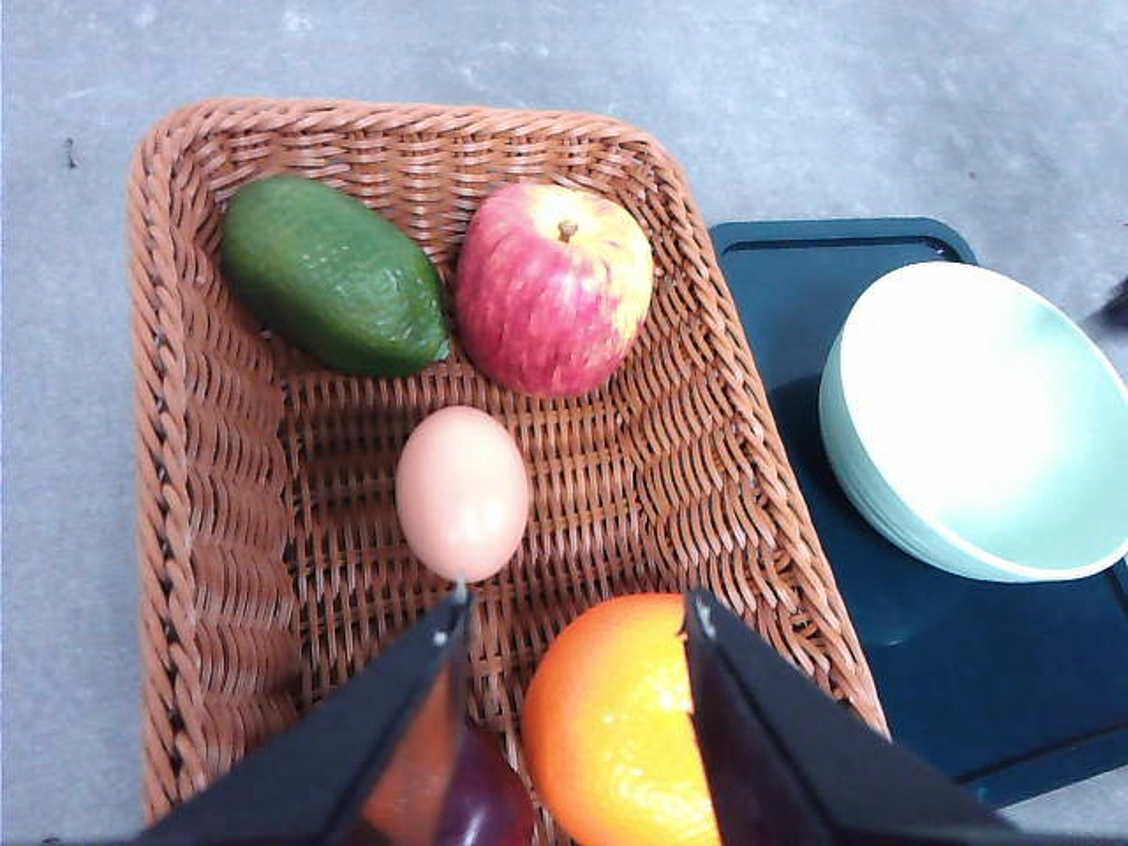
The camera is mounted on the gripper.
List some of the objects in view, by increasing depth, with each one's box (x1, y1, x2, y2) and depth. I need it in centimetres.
- dark red fruit: [435, 723, 534, 846], 20.2 cm
- orange fruit: [522, 594, 721, 846], 21.6 cm
- pink egg: [397, 405, 531, 582], 25.1 cm
- brown wicker basket: [129, 99, 885, 818], 25.7 cm
- green avocado: [220, 174, 449, 375], 26.0 cm
- red apple: [455, 183, 654, 397], 26.1 cm
- dark blue tray: [712, 219, 1128, 805], 33.0 cm
- light green bowl: [820, 263, 1128, 582], 37.8 cm

